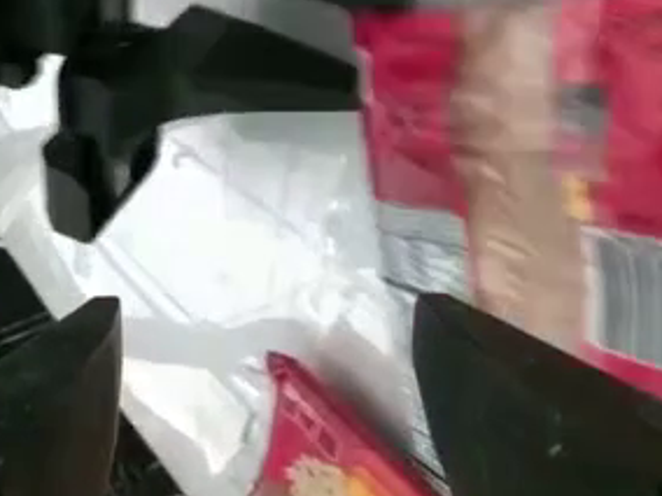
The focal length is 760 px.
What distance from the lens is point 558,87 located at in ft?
0.519

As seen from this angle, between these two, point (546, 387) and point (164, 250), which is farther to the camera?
point (164, 250)

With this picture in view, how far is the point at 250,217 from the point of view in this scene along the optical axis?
0.938 feet

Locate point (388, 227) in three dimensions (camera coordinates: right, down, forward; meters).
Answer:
(0.015, -0.006, 0.222)

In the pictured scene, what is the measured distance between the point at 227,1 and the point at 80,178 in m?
0.079

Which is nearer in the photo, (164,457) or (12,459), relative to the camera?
(12,459)

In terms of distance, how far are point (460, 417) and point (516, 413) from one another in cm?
1.3

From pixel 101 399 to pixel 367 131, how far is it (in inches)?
5.62

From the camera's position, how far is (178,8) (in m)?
0.276

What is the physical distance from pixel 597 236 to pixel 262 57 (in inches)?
4.09

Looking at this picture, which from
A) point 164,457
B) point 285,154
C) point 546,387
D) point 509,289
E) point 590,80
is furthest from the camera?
point 164,457

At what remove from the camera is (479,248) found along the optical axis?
0.628 ft

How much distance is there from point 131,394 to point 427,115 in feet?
1.087

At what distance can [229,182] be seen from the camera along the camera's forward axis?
29.0cm

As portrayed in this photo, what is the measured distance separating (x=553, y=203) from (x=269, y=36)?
99 mm

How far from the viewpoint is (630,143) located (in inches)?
6.02

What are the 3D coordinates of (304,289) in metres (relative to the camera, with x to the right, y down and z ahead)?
(-0.011, 0.015, 0.275)

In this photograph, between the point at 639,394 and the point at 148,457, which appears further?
the point at 148,457

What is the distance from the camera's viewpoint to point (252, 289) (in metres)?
0.303

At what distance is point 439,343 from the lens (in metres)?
0.101

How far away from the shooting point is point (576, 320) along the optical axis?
0.178 m

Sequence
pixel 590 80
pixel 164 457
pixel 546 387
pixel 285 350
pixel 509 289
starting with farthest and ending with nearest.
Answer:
pixel 164 457 → pixel 285 350 → pixel 509 289 → pixel 590 80 → pixel 546 387

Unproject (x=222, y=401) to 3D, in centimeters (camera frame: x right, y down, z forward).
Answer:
(-5.2, 7.3, 36.1)
